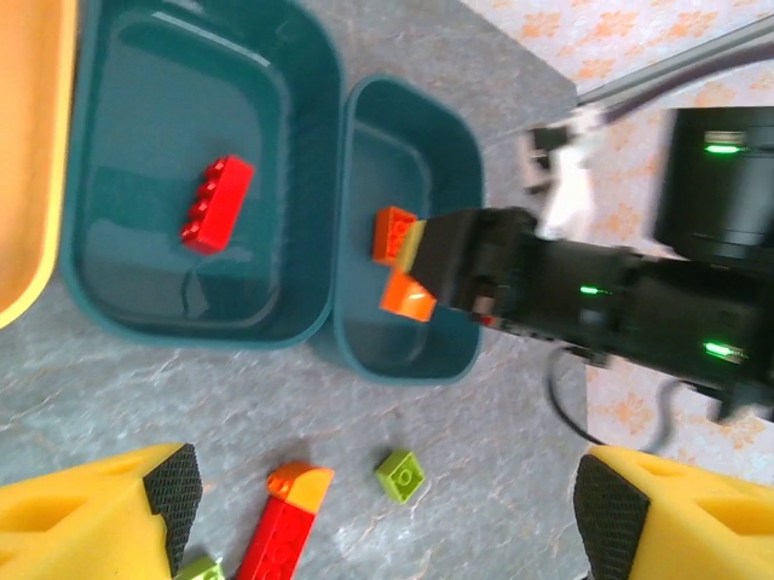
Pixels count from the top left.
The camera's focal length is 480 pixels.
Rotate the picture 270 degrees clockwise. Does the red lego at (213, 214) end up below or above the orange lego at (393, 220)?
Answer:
below
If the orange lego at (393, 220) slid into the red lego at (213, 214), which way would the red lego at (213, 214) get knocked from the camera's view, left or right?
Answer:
left
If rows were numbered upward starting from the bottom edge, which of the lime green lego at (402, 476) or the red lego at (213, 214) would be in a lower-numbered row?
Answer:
the lime green lego
